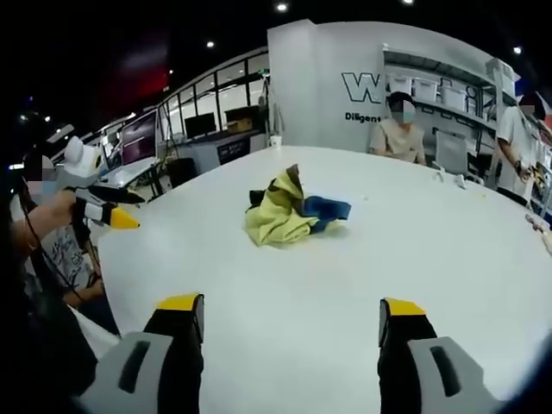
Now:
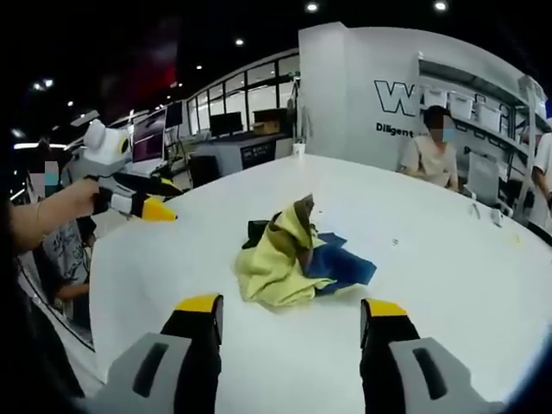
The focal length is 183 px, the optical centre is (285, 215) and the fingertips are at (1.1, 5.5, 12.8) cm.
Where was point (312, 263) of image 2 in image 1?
[304, 208]
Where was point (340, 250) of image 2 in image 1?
[323, 199]
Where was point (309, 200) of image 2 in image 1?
[296, 168]
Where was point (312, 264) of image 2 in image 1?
[305, 208]
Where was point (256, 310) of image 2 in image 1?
[266, 250]
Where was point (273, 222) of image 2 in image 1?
[272, 185]
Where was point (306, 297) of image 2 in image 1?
[304, 232]
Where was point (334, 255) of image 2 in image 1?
[319, 203]
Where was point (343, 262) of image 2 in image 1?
[327, 206]
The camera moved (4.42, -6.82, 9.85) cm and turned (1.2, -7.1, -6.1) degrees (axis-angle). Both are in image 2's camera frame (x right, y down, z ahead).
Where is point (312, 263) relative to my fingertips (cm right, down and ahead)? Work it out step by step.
Match in image 1: (304, 208)
Lens distortion: small
Without the rotation = (304, 208) rotated by (-1.2, 7.1, 6.1) degrees = (328, 215)
Shift in y = 215 - 263 = -48 px
Pixels from centre = 215 - 215 = 0 px
Depth = (focal length · move down - pixels from centre · move ahead) / shift = (183 · (-6.82) - 0 · 9.85) / (-48) = (-1248.06 - 0) / (-48) = -1248.06 / (-48) = 26.0 cm
Right of the camera ≈ 4.0 cm
Down from the camera ≈ 7.1 cm
From the fingertips = (right, down, depth) - fingertips = (4.0, 7.1, 26.0) - (1.1, 5.5, 12.8) = (2.9, 1.6, 13.2) cm
Would the fingertips close on that exact spot? no
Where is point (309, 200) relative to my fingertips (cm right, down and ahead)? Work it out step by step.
Match in image 1: (296, 168)
Lens distortion: too large to triangulate
Depth by eye ≈ 28.6 cm
Right of the camera = (x - centre x) · depth / focal length = (309 - 285) · 28.6 / 183 = 3.8 cm
Down from the camera = (y - centre y) · depth / focal length = (200 - 215) · 28.6 / 183 = -2.3 cm
From the fingertips = (right, down, depth) - fingertips = (3.8, -2.3, 28.6) - (1.1, 5.5, 12.8) = (2.7, -7.8, 15.8) cm
Would the fingertips close on that exact spot? no
